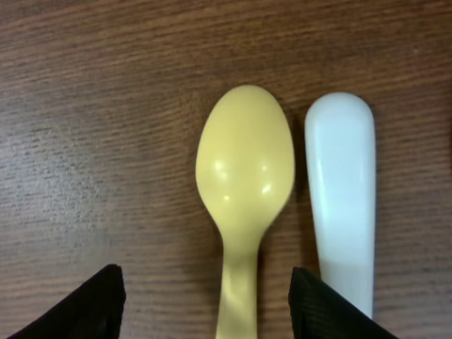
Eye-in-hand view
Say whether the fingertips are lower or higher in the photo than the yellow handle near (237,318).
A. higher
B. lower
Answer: A.
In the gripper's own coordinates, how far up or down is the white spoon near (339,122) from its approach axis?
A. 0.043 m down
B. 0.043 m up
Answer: B.
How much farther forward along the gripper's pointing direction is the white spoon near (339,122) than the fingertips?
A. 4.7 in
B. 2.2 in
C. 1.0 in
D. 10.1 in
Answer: C.
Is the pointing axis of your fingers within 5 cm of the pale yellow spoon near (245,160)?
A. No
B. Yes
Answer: B.
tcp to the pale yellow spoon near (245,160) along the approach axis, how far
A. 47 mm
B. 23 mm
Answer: B.
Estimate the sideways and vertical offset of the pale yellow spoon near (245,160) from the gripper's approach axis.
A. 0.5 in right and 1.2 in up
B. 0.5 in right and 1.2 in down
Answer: A.
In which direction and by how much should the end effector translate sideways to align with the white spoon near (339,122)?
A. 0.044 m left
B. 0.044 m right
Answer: B.
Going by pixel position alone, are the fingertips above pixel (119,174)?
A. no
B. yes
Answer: A.
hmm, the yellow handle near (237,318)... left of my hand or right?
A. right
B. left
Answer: A.
